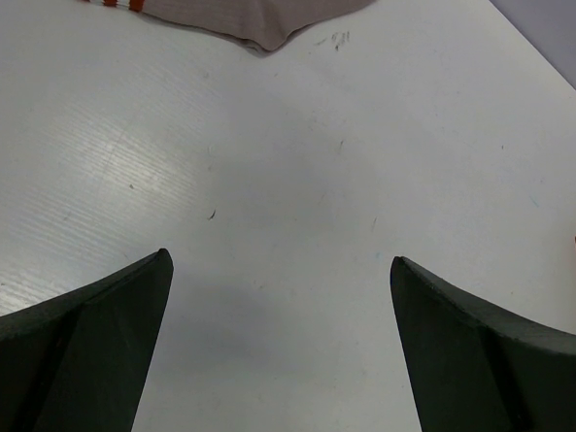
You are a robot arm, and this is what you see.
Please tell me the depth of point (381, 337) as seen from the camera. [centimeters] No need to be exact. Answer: 39 cm
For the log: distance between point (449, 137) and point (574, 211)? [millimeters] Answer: 237 mm
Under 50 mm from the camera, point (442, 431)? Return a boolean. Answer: false
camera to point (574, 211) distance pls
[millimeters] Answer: 506 mm
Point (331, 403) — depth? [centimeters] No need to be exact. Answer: 37 cm
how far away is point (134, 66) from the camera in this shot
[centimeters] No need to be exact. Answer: 31 cm
